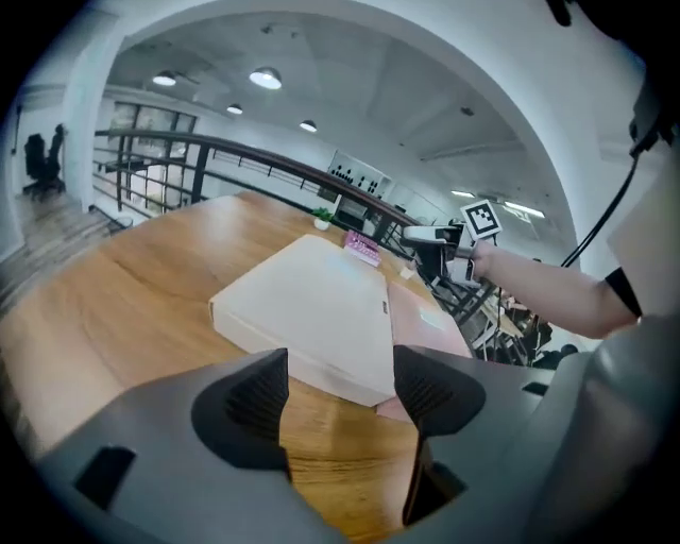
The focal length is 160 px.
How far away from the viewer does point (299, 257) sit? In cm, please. roughly 30.0cm
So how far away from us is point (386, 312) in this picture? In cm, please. roughly 27.8cm
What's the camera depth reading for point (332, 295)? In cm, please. roughly 24.9cm
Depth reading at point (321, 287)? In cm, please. roughly 25.5cm
